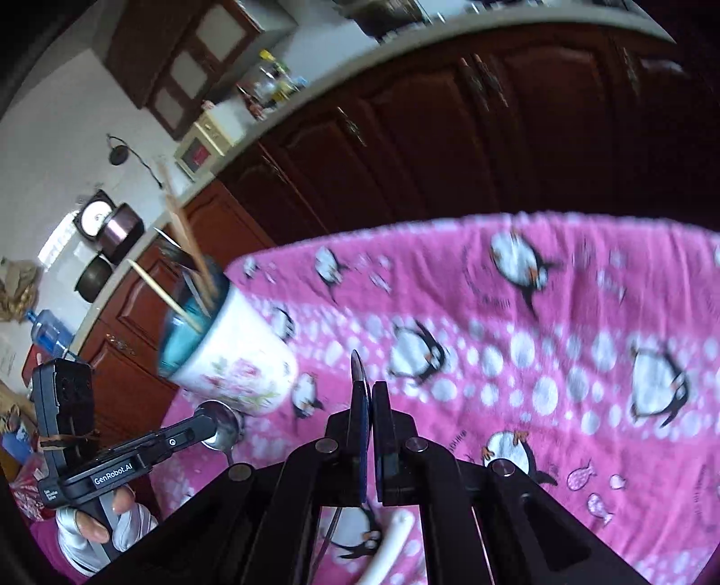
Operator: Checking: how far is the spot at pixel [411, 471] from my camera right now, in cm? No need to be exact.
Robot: 7
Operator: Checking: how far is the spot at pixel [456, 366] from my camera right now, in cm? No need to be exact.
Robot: 19
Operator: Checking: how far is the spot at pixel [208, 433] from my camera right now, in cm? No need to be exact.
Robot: 18
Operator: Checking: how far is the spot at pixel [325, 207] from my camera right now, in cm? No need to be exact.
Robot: 107
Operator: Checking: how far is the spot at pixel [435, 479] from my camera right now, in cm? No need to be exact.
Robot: 6
